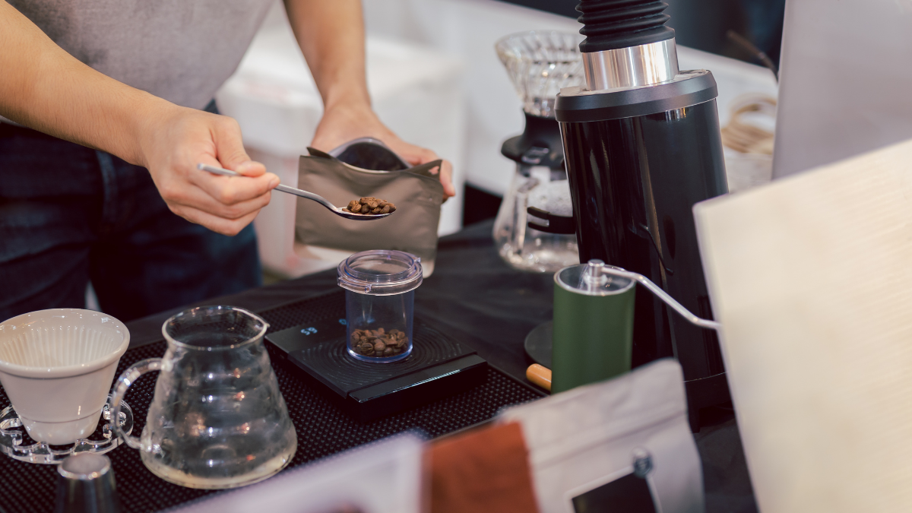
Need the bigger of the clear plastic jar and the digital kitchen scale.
The digital kitchen scale.
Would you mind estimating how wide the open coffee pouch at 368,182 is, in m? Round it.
0.12 meters.
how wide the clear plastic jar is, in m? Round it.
0.05 meters.
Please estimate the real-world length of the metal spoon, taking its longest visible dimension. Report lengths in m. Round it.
0.16 meters.
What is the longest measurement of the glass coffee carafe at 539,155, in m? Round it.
0.24 meters.
